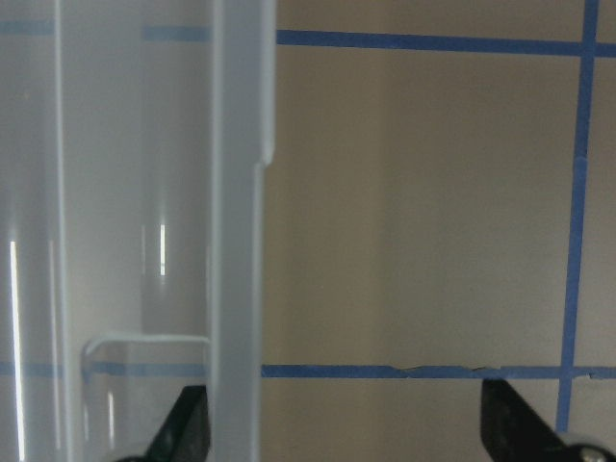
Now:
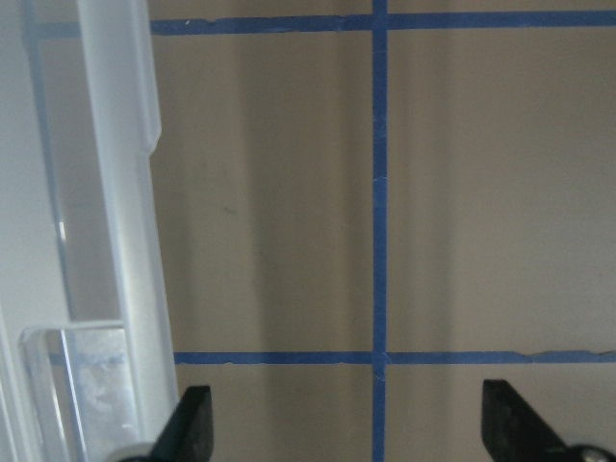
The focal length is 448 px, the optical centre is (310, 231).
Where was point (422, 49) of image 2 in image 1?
[295, 63]
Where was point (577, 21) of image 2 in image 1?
[441, 46]
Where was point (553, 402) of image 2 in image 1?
[430, 420]
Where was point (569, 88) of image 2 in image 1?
[434, 107]
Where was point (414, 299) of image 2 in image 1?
[289, 310]
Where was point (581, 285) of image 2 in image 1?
[453, 299]
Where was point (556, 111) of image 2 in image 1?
[423, 128]
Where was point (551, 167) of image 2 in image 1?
[420, 182]
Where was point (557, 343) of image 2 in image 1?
[432, 357]
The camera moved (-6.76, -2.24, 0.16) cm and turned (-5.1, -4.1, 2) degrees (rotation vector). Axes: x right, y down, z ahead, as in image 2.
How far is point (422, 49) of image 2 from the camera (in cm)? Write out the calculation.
Match in image 1: (295, 63)
Lens distortion: small
Without the rotation = (295, 63) rotated by (5.1, 4.1, -2) degrees = (320, 16)
Shift in x = 320 - 422 = -102 px
Pixels from centre = 320 - 310 = 10 px
Depth = (focal length × move right - pixels from centre × move ahead) / shift = (448 × (-6.76) - 10 × 0.16) / (-102) = (-3028.48 - 1.6) / (-102) = -3030.08 / (-102) = 29.7 cm
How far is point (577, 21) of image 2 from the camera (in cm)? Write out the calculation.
Match in image 1: (441, 46)
Lens distortion: small
Without the rotation = (441, 46) rotated by (5.1, 4.1, -2) degrees = (475, -13)
Shift in x = 475 - 577 = -102 px
Pixels from centre = 475 - 310 = 165 px
Depth = (focal length × move right - pixels from centre × move ahead) / shift = (448 × (-6.76) - 165 × 0.16) / (-102) = (-3028.48 - 26.4) / (-102) = -3054.88 / (-102) = 29.9 cm
